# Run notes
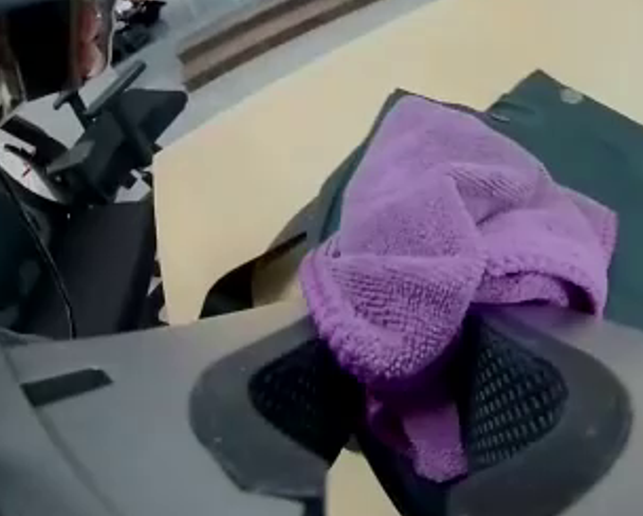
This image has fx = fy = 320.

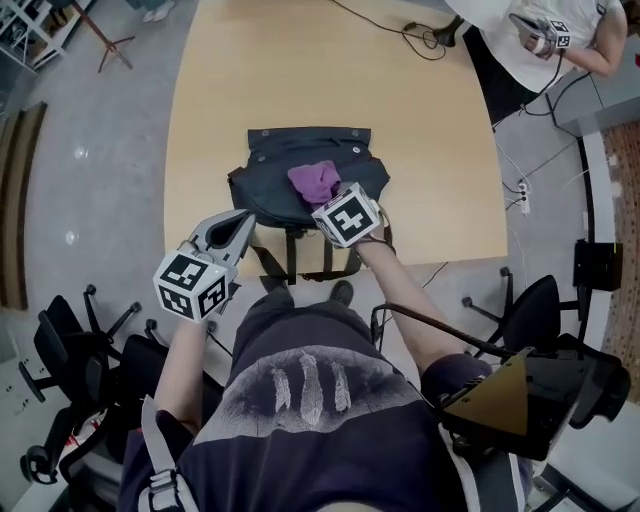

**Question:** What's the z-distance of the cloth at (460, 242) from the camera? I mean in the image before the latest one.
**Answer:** Approximately 80 millimetres

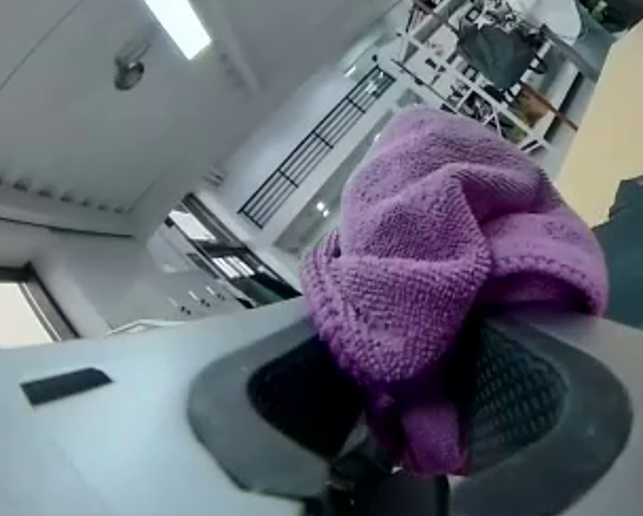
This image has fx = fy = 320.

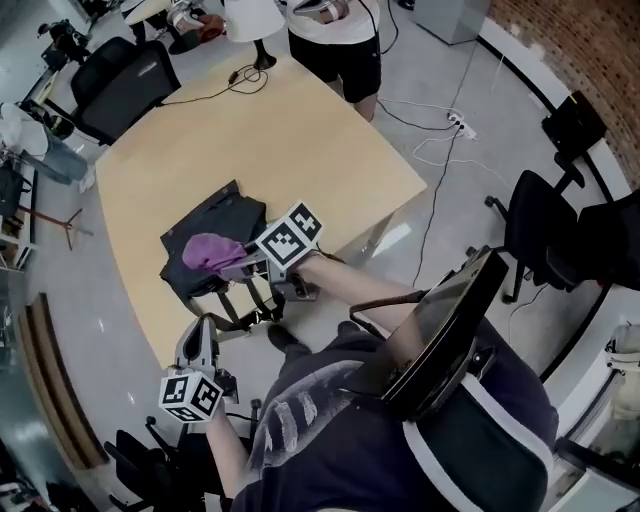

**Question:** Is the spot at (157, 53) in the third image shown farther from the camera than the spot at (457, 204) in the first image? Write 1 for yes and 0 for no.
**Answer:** 1

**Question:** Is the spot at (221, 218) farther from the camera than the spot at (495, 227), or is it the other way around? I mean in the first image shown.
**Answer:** The spot at (221, 218)

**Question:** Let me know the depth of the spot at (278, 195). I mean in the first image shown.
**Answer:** Approximately 273 millimetres

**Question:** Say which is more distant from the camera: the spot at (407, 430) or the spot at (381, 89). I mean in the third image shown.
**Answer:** The spot at (381, 89)

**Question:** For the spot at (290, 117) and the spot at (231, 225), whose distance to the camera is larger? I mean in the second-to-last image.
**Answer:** The spot at (231, 225)

